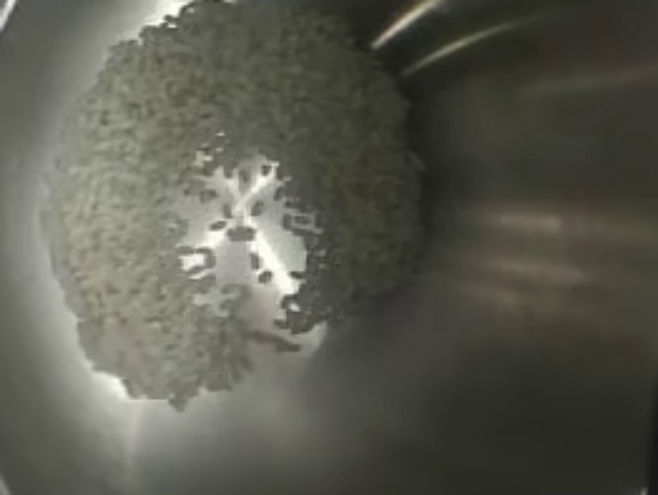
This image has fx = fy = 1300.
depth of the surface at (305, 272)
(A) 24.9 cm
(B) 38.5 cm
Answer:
B
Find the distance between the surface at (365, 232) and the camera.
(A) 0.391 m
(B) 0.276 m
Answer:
A
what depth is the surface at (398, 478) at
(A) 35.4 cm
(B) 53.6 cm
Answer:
A
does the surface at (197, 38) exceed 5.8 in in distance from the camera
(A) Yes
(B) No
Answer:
A
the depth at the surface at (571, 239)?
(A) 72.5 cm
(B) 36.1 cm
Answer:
B
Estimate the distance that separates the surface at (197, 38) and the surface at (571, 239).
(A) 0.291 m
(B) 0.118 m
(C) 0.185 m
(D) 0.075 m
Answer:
B
